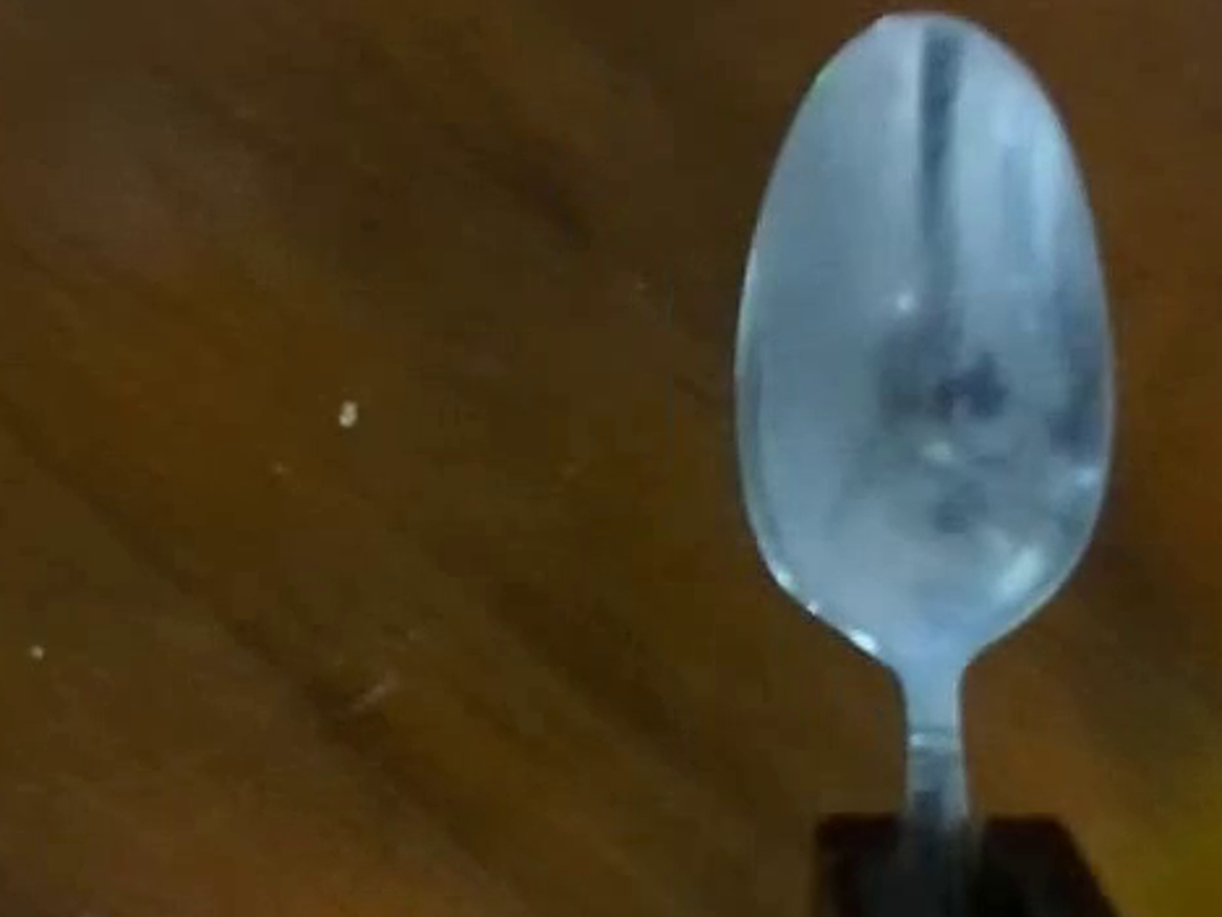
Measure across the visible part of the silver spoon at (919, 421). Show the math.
Physical span: about 3.3 cm
Edges: (735, 421), (1111, 421)
Apparent span = 1111 - 735 = 376 px
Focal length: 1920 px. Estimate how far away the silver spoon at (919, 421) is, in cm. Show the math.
Depth = focal length * physical span / apparent span = 1920 * 3.3 / 376 = 16.9 cm
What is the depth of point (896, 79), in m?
0.167
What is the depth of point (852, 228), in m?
0.167
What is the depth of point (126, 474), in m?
0.266
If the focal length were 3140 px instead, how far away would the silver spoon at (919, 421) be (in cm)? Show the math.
Depth = focal length * physical span / apparent span = 3140 * 3.3 / 376 = 27.6 cm
